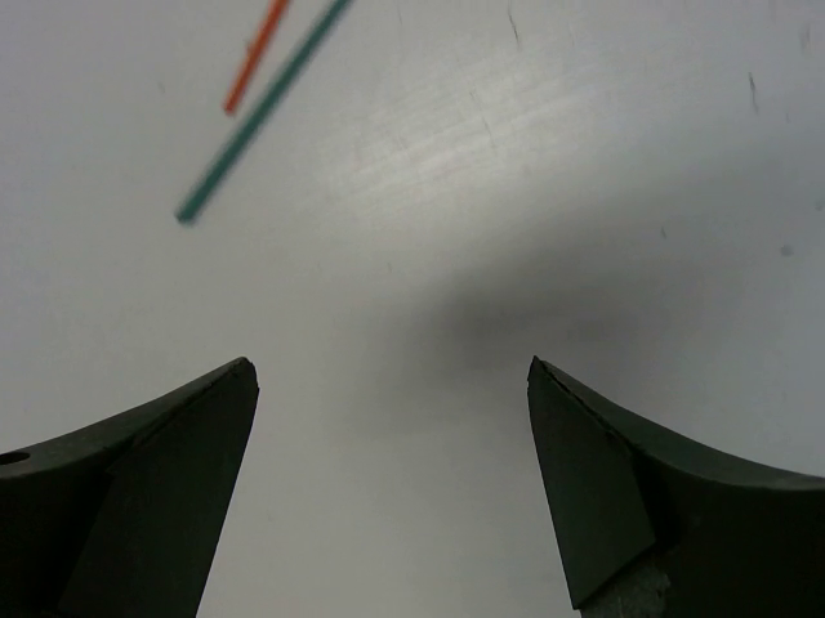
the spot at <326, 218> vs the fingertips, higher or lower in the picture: Higher
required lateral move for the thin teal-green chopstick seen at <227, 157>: Left
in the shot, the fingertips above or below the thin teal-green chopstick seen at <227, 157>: Below
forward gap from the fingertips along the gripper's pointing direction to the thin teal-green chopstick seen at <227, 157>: 15 centimeters
